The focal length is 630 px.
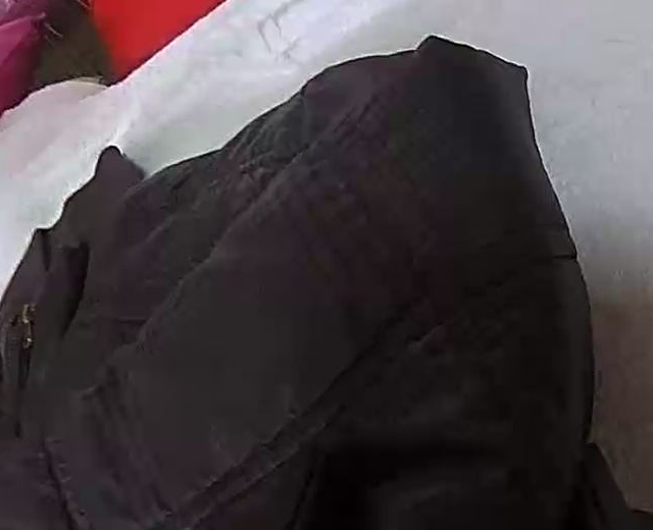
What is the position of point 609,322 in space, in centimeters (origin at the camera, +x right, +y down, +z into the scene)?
(6.5, 1.3, 13.3)

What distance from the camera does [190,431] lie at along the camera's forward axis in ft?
0.51

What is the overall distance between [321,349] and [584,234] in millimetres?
74

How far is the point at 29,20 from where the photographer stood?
0.67 metres

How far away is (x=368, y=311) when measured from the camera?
123mm

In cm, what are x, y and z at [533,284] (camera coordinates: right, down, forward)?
(3.8, 0.4, 11.2)

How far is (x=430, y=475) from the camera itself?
106 millimetres

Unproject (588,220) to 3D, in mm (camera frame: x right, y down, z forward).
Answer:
(67, -12, 152)

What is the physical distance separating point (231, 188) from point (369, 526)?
0.494ft

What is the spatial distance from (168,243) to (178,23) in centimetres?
36.7

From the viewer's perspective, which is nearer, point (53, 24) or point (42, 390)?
point (42, 390)

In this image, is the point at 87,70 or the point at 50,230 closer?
the point at 50,230

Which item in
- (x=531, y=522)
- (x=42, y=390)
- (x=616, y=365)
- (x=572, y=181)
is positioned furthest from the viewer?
(x=42, y=390)

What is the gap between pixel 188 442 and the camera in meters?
0.15

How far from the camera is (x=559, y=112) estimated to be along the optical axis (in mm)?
178

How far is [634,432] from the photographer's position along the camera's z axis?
0.12 m

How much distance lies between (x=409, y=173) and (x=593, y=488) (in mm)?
76

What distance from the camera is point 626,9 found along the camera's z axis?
184mm

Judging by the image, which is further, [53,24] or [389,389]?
[53,24]

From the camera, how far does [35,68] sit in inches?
26.99

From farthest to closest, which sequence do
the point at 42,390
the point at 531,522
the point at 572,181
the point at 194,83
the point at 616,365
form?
the point at 194,83, the point at 42,390, the point at 572,181, the point at 616,365, the point at 531,522

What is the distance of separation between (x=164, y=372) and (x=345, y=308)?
0.231ft

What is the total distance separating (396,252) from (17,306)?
0.993 ft
